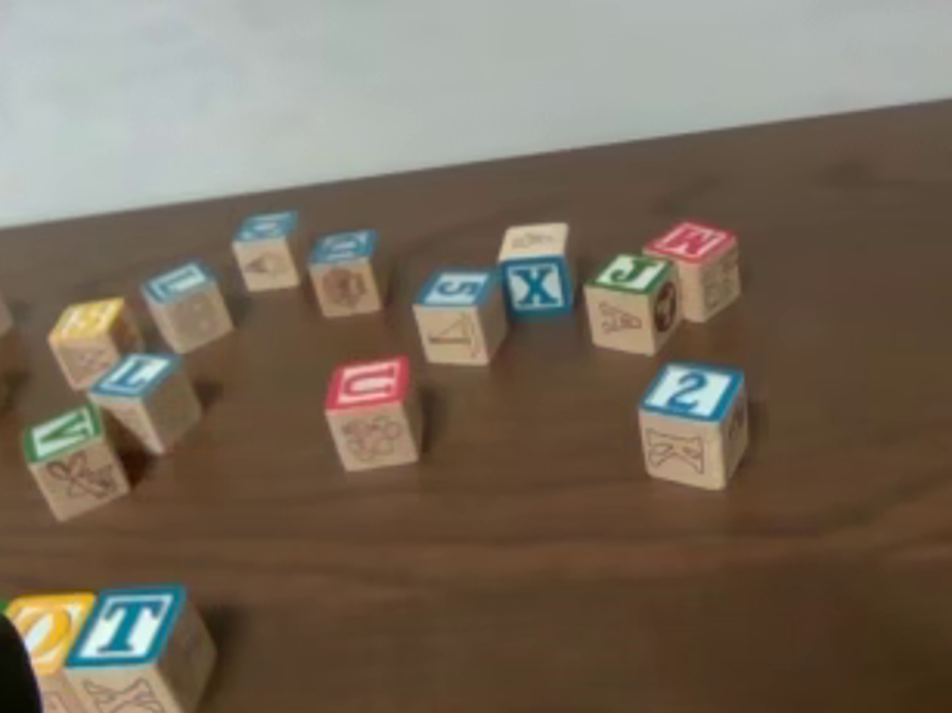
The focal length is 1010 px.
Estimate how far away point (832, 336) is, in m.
0.41
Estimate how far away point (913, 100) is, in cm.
59.0
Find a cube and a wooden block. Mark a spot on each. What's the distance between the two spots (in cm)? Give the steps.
Cube: at (373, 395), depth ≈ 38.0 cm
Wooden block: at (696, 398), depth ≈ 34.2 cm
Offset in the image plane ≈ 11.5 cm
Depth offset = 38.0 - 34.2 = 3.8 cm
Distance = √(offset in the image plane² + depth offset²) = √(11.5² + 3.8²) = 12.1 cm
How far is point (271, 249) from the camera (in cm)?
51.7
